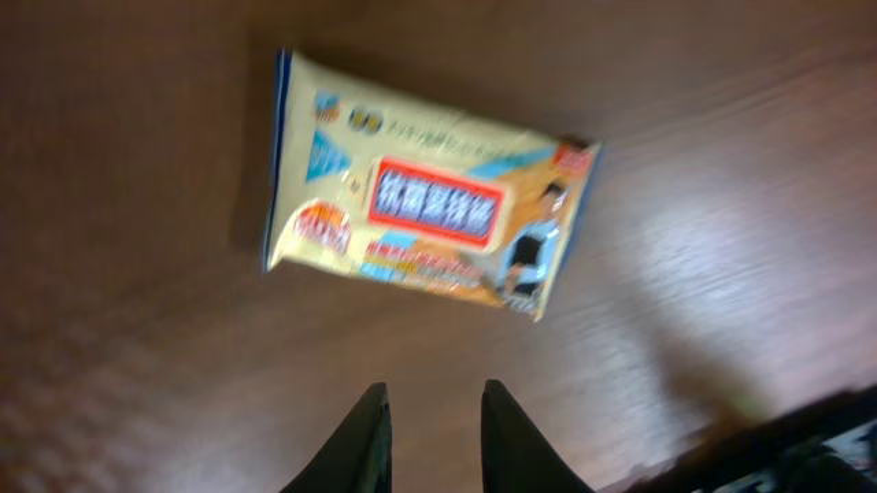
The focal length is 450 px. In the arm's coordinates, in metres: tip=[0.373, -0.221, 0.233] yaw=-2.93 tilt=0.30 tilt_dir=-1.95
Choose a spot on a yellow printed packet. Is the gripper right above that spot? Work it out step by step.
Yellow printed packet: at (430, 196)
Going straight down, the gripper lands at: (384, 232)
Error right in the picture ≈ 0.031 m
Error up in the picture ≈ 0.024 m
Picture right, in the arm's axes = (cos(yaw), sin(yaw)) = (cos(-2.93), sin(-2.93)) = (-0.978, -0.210)
Picture up, in the arm's axes = (-sin(yaw), cos(yaw)) = (0.210, -0.978)
Move = error right * picture right + error up * picture up = 0.031 * (-0.978, -0.210) + 0.024 * (0.210, -0.978) = (-0.025, -0.030) m
New position = tip + move = (0.373, -0.221) + (-0.025, -0.030) = (0.348, -0.251) m
Length of the move = sqrt((-0.025)^2 + (-0.030)^2) = 0.039 m
Lined up (within 0.02 m)? 0.039 >= 0.02, so no
